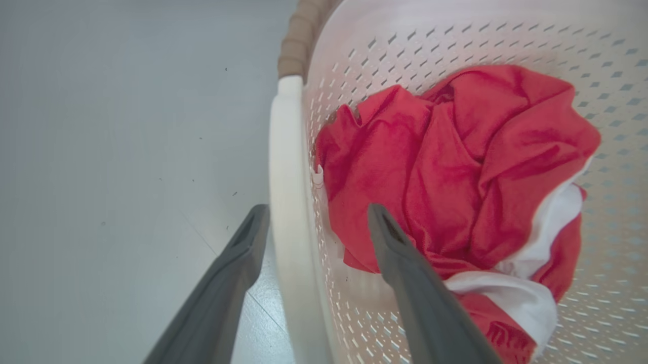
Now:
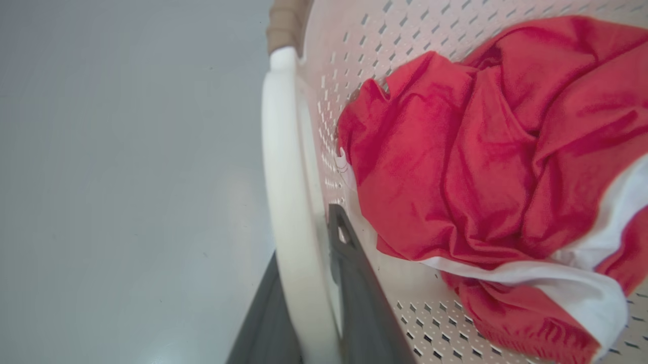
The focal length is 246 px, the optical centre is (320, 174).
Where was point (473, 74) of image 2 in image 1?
[430, 107]
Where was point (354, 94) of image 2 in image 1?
[332, 116]
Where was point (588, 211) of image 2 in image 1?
[523, 227]
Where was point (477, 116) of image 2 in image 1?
[433, 143]
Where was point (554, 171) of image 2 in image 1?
[496, 193]
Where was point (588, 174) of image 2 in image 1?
[522, 196]
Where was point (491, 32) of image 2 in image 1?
[446, 73]
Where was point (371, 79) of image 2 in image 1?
[347, 104]
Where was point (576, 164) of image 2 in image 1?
[513, 187]
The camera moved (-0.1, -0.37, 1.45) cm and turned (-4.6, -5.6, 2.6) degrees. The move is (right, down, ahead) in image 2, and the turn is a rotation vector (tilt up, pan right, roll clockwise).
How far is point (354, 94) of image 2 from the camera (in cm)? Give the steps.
In image 1: (332, 116)
Lens distortion: small
Corrected for the turn = (332, 116) rotated by (4.6, 5.6, -2.6) degrees = (354, 93)
Parallax in y = 93 - 94 = -1 px, too small to triangulate
Depth ≈ 15.6 cm
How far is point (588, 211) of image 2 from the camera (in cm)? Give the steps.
In image 1: (523, 227)
Lens distortion: too large to triangulate
Depth ≈ 12.0 cm
